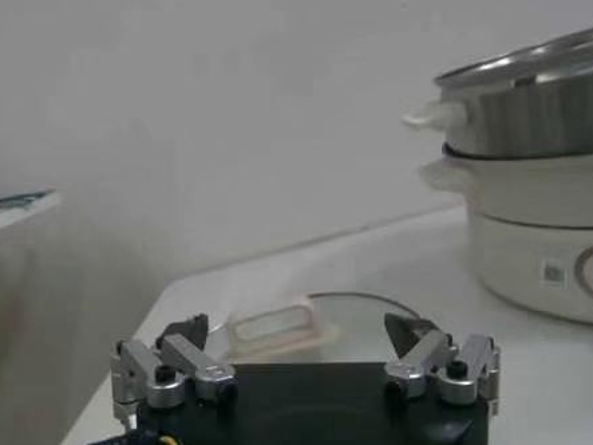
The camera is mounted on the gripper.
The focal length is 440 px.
**Question:** Which has the lower depth value, the point at <162, 78> or the cover located at <356, 314>?
**Answer:** the cover located at <356, 314>

**Question:** Looking at this photo, what's the depth of the point at <453, 260>? In cm, please.
**Answer:** about 55.6 centimetres

**Question:** Which is farther out, the point at <155, 79> or the point at <503, 122>?
**Answer:** the point at <155, 79>

**Question:** Please tell me the depth of the point at <276, 85> as seen from the camera. In cm, please.
**Answer:** about 70.1 centimetres

